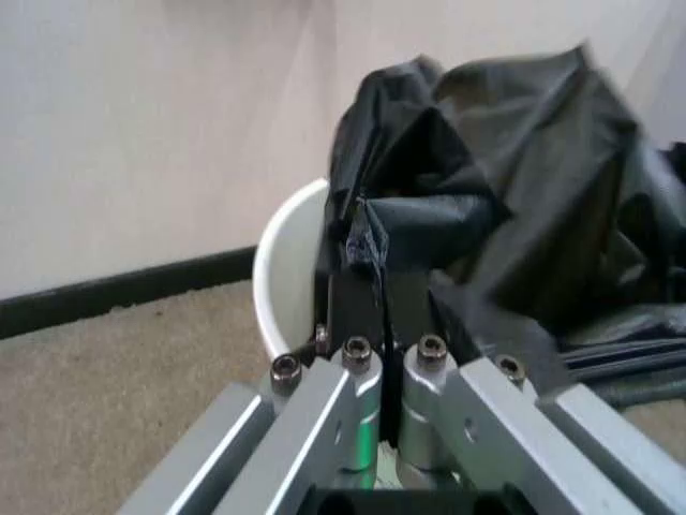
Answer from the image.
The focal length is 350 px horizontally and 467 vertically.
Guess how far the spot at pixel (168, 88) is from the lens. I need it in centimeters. Roughly 48.7 centimeters.
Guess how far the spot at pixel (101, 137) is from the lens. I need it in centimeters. Roughly 48.4 centimeters.
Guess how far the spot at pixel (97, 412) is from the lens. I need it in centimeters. Roughly 47.9 centimeters.
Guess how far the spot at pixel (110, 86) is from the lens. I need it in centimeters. Roughly 46.2 centimeters.
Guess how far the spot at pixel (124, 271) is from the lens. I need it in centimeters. Roughly 58.1 centimeters.
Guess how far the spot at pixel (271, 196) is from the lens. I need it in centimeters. Roughly 61.3 centimeters.
